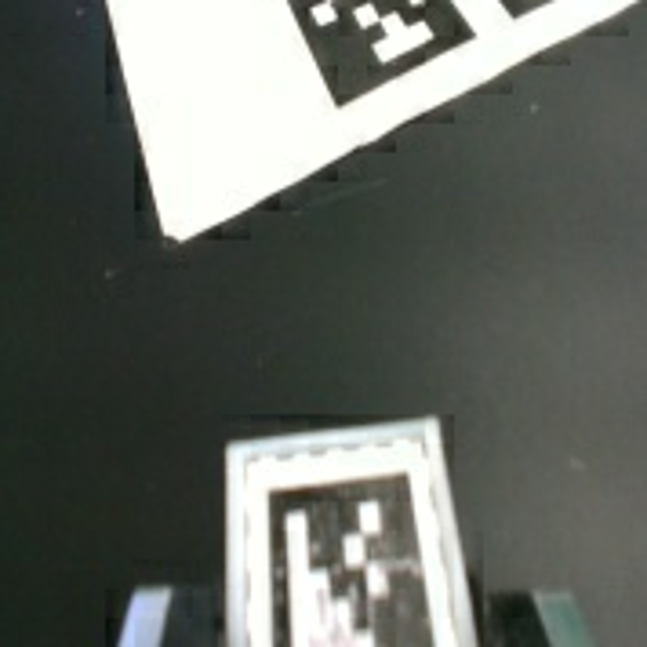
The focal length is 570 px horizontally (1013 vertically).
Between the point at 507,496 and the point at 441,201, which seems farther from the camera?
the point at 441,201

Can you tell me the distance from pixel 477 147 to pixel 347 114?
36mm

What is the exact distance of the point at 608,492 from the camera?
114 millimetres

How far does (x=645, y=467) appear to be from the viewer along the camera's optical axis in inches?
4.58

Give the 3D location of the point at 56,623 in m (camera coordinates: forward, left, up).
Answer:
(0.103, 0.048, -0.030)

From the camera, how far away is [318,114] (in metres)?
0.162

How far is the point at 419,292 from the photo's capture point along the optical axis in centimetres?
13.5

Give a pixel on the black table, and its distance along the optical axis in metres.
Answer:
[121,430], 0.119 metres

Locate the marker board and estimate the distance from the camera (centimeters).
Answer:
(339,67), 17.1 centimeters

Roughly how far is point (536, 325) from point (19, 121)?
140 mm

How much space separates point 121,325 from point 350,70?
0.079 metres

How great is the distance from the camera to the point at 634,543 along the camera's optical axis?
0.110 metres

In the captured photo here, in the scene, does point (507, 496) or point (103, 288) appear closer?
point (507, 496)

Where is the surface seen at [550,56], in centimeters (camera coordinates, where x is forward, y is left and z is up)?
(17.4, -6.8, 4.5)

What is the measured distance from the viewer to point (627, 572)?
0.107 metres

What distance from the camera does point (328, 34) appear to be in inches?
6.99

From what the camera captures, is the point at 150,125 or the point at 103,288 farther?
the point at 150,125

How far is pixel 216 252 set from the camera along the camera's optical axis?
14.0 cm
